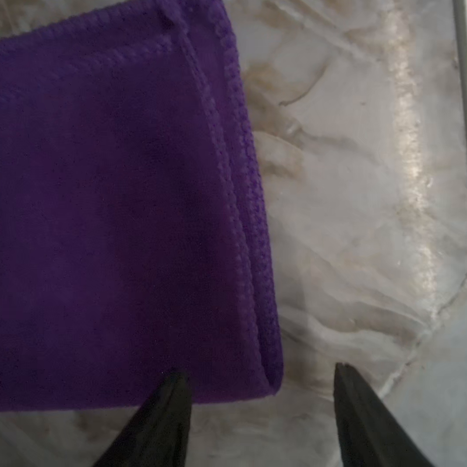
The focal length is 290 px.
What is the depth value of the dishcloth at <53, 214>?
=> Approx. 11.3 cm.
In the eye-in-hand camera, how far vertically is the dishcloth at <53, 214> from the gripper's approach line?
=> Up: 3.6 cm.
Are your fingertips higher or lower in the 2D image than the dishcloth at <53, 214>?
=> Lower.
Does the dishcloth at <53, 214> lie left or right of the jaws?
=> Left.
